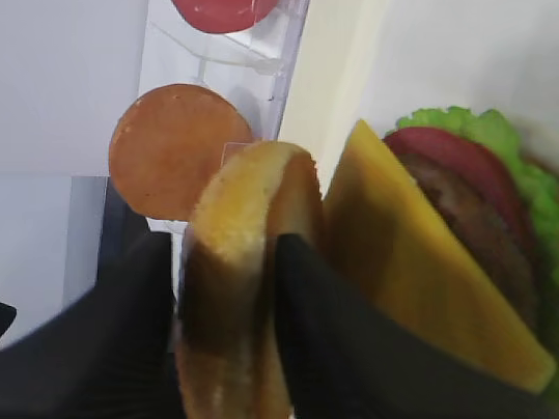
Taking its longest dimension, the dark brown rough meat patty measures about 5 centimeters.
